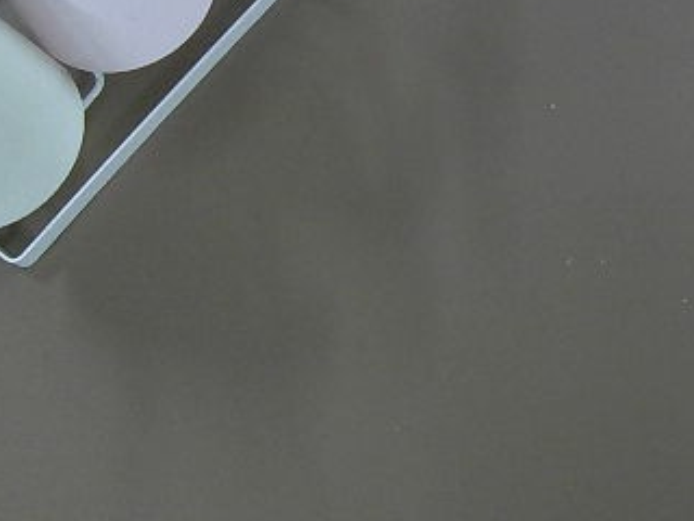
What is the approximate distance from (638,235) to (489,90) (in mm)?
97

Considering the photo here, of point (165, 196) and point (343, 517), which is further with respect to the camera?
point (165, 196)

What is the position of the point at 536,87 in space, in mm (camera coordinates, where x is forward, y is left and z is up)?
(463, -88, 81)

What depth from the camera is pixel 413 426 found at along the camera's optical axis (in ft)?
1.44

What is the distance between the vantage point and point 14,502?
442 mm

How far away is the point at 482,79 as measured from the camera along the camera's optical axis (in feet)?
1.52

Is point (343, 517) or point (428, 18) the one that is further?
point (428, 18)

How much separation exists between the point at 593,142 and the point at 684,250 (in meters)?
0.07

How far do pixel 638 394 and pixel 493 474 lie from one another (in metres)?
0.07

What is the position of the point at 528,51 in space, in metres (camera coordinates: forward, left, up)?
(0.466, -0.085, 0.099)

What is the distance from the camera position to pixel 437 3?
472 mm

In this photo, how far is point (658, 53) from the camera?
0.46m

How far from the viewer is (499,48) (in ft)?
1.53

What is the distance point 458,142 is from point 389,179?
0.119 ft

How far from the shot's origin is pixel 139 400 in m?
0.45

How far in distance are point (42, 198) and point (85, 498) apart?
0.14 m

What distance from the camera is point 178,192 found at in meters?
0.46

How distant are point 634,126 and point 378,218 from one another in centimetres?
12.7

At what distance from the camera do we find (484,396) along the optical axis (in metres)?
0.44

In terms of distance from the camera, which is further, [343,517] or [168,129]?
[168,129]

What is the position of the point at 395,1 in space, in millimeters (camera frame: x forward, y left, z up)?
(473, -23, 122)
